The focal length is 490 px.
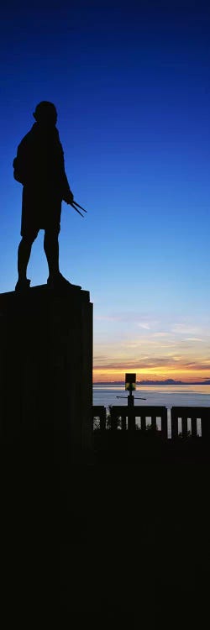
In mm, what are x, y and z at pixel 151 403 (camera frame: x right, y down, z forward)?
(5332, 10136, 55719)

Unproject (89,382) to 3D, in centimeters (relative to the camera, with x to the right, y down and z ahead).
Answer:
(-19, 84, 609)

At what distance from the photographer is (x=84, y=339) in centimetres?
604

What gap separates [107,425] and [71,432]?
5573 mm

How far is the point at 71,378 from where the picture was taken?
577 centimetres

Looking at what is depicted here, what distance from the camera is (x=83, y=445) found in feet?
19.0

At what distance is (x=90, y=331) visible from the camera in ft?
20.3

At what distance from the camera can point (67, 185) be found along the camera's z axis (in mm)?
6621

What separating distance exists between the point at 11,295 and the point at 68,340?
1152 millimetres

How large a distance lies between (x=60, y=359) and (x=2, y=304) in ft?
4.50

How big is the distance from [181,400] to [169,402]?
36.5 feet

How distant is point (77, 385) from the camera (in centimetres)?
584

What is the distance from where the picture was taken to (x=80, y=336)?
19.6 ft

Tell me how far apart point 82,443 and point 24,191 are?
11.3 ft

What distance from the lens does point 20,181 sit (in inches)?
259

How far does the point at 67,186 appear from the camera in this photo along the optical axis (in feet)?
21.7

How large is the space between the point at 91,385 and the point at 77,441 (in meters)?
0.75

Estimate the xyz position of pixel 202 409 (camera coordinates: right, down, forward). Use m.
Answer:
(1.91, 1.84, 9.48)
